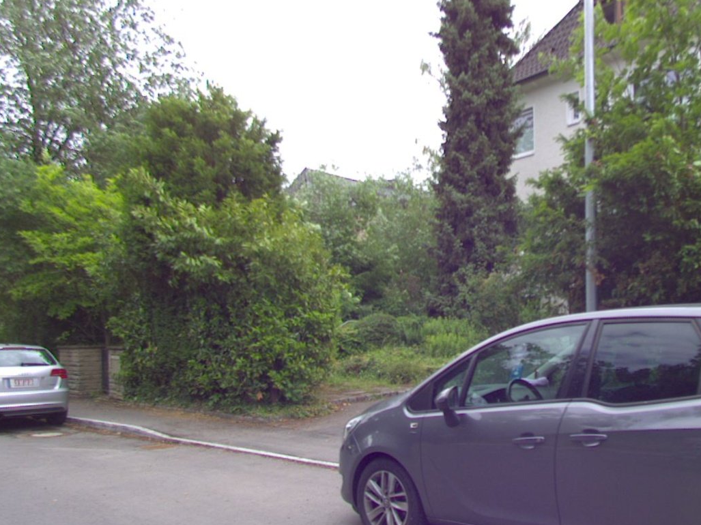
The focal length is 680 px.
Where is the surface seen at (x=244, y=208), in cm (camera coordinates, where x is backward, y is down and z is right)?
(-1275, -93, -187)

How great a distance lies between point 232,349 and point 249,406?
992 mm

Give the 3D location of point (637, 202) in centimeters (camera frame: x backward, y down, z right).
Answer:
(-672, -60, 293)

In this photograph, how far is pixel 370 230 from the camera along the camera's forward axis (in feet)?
82.6

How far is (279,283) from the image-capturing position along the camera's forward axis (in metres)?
11.6

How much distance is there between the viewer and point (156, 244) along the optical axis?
12080 mm

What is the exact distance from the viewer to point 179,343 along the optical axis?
42.7 ft

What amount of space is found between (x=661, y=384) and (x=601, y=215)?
4267mm

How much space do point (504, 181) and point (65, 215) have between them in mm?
10860

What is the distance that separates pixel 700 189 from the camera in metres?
6.57

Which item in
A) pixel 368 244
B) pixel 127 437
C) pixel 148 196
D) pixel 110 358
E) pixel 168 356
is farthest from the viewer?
pixel 368 244

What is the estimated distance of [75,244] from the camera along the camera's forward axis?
16417 mm

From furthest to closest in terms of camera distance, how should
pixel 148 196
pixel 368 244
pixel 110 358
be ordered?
pixel 368 244 → pixel 110 358 → pixel 148 196

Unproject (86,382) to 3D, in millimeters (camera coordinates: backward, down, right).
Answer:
(-16605, 2752, -6072)

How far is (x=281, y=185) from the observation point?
13.8m

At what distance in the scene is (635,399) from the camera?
3319 mm

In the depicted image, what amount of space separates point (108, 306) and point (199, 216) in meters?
7.82

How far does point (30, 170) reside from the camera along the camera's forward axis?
1969 centimetres

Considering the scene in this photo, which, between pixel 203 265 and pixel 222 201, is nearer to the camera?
pixel 203 265

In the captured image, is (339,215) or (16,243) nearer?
(16,243)

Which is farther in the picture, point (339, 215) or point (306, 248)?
point (339, 215)

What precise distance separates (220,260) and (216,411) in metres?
2.61

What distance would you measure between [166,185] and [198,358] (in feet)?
9.82
